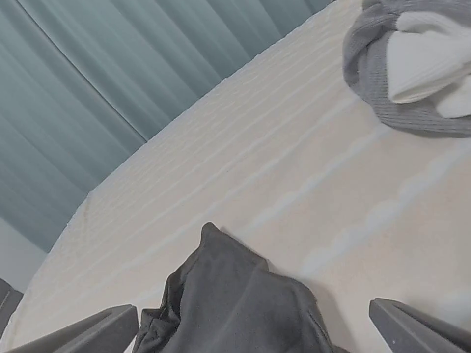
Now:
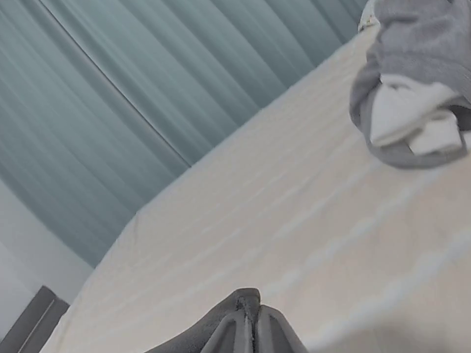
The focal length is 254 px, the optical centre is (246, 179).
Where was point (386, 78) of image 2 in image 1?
[409, 18]
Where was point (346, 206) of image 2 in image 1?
[353, 185]
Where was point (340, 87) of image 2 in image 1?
[318, 51]
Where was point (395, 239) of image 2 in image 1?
[437, 233]
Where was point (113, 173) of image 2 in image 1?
[63, 151]
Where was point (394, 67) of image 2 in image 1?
[423, 1]
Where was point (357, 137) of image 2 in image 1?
[352, 100]
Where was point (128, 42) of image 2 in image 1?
[80, 5]
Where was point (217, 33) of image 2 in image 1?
out of view
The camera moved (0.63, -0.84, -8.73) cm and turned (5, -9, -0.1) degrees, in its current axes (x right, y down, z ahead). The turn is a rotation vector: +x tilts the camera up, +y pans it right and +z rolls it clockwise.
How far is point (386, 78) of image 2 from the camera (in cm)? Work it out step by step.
In image 1: (409, 18)
Lens distortion: too large to triangulate
Depth by eye ≈ 23.3 cm
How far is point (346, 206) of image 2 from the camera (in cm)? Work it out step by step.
In image 1: (353, 185)
Lens distortion: small
With the camera's turn undone = (353, 185) rotated by (-5, 9, 0.1) degrees = (405, 209)
Disparity in x = 405 − 346 = 59 px
Pixels from centre = 405 − 246 = 159 px
Depth = (focal length × move right − pixels from centre × move ahead) ÷ disparity = (254 × 0.63 − 159 × (-8.73)) ÷ 59 = (160.02 − (-1388.07)) ÷ 59 = 1548.09 ÷ 59 = 26.2 cm
